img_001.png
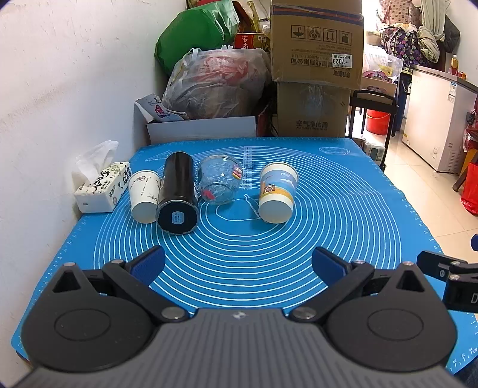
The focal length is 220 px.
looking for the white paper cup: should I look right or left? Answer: left
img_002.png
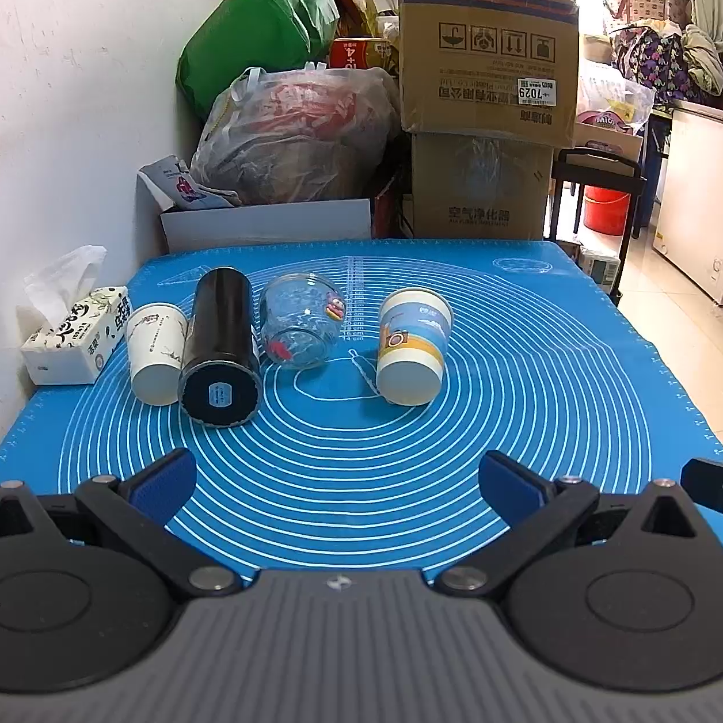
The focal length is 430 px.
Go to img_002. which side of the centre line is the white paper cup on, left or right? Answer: left
